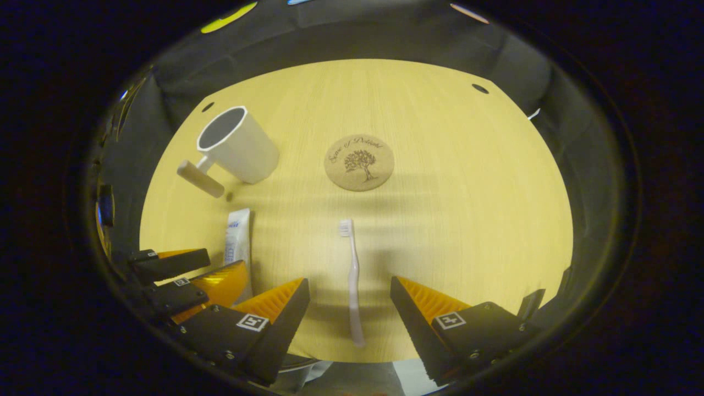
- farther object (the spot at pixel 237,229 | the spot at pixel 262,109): The spot at pixel 262,109
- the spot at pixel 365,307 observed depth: 176 millimeters
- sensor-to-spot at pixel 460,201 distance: 194 millimeters
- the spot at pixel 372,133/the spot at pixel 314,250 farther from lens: The spot at pixel 372,133
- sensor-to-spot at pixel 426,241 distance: 188 millimeters
